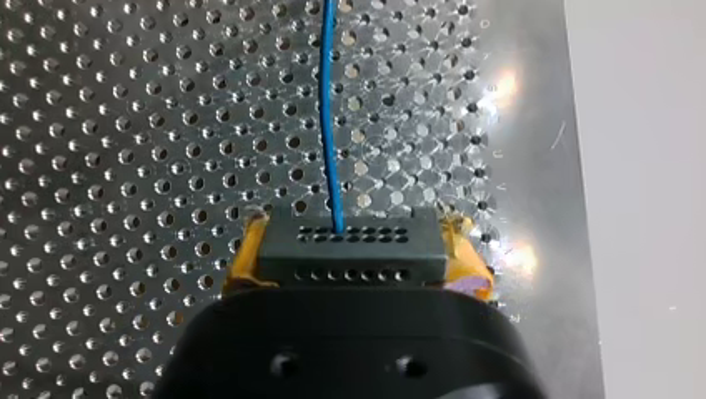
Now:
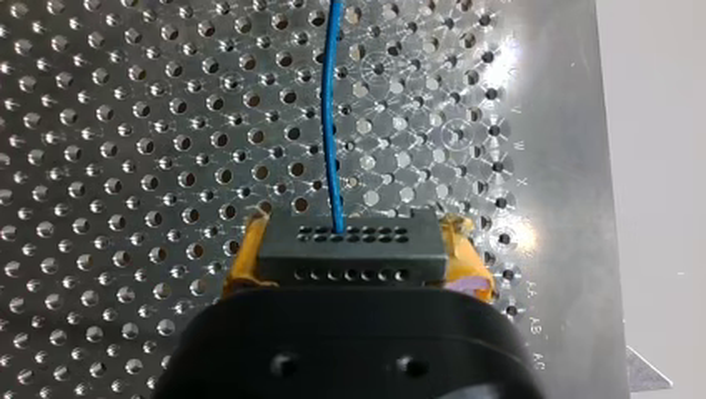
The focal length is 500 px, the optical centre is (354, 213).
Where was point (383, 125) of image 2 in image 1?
[375, 135]
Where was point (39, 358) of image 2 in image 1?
out of view
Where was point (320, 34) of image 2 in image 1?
[318, 53]
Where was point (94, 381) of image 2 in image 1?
out of view
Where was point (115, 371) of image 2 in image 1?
out of view
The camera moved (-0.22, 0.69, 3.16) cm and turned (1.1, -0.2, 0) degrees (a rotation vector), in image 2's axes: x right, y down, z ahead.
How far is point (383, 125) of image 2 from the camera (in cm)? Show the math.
In image 1: (375, 135)
Lens distortion: small
Corrected for the turn = (375, 135) rotated by (-1.1, 0.2, 0) degrees = (377, 145)
Parallax in y = 145 - 125 = 20 px
Pixels from centre = 145 - 213 = -68 px
Depth = (focal length × move down - pixels from centre × move ahead) / parallax = (500 × 0.69 - (-68) × 3.16) / 20 = (345 - (-214.88)) / 20 = 559.88 / 20 = 28.0 cm
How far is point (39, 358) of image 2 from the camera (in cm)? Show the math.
In image 1: out of view, so can't triangulate
Depth ≈ 28.9 cm
